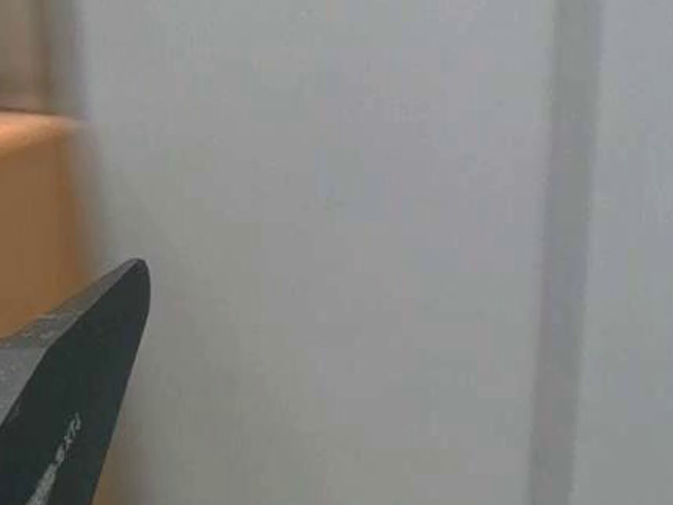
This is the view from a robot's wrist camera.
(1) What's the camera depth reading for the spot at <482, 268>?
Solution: 73.5 centimetres.
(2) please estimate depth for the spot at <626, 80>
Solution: 65.1 centimetres.
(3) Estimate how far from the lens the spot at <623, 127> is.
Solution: 66.1 centimetres.
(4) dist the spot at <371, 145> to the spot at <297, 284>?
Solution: 14.1 centimetres.
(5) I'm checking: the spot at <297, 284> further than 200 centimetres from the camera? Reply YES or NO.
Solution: NO.
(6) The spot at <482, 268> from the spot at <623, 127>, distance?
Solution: 16.6 centimetres.
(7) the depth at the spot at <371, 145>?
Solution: 74.5 centimetres.
